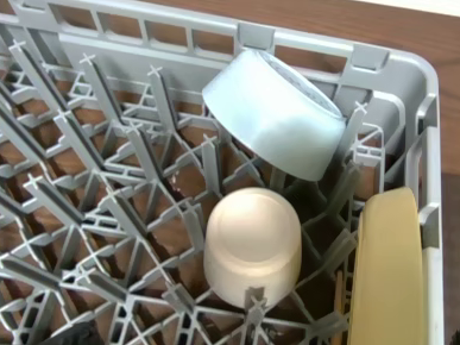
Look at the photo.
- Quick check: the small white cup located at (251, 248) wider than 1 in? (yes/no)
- Yes.
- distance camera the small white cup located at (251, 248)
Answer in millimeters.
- The small white cup located at (251, 248) sits about 228 mm away.
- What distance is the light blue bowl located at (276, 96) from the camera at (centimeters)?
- Looks like 25 cm.
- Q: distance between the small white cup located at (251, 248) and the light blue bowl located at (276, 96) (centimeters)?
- Approximately 10 cm.
